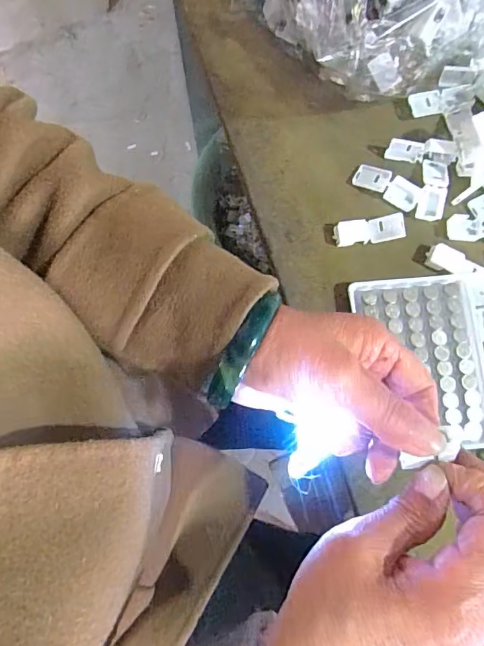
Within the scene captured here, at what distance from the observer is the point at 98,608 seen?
7.22 inches

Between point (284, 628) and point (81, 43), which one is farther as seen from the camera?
point (81, 43)

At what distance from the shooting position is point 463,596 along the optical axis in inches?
7.22

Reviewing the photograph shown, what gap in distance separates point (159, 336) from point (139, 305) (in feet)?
0.063

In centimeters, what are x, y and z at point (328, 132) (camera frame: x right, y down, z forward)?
(7.2, -16.0, 38.2)

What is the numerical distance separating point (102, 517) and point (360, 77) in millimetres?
342

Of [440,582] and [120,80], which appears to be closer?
[440,582]

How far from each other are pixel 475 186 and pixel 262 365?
0.858 ft

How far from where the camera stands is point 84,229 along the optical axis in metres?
0.237

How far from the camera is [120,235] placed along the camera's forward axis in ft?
0.774

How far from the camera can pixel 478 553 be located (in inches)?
7.48

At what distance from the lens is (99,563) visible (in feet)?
0.616

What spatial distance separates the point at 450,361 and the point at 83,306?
0.258m

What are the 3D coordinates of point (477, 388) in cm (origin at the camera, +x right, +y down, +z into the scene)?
(17.0, 4.7, 33.5)

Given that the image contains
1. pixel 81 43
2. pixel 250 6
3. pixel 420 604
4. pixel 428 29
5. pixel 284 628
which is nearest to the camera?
pixel 420 604

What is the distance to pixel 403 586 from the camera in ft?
0.635

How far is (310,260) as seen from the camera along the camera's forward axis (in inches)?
14.37

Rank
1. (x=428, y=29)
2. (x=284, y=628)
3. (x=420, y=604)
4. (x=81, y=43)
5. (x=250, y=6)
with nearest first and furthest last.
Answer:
(x=420, y=604), (x=284, y=628), (x=428, y=29), (x=250, y=6), (x=81, y=43)

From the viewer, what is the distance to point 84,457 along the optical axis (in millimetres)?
195

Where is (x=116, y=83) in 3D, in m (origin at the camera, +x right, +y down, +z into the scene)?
(-0.322, -0.612, 1.163)

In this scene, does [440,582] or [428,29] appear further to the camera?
[428,29]

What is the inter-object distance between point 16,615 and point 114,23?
1.328m

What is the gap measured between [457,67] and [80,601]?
0.440 m
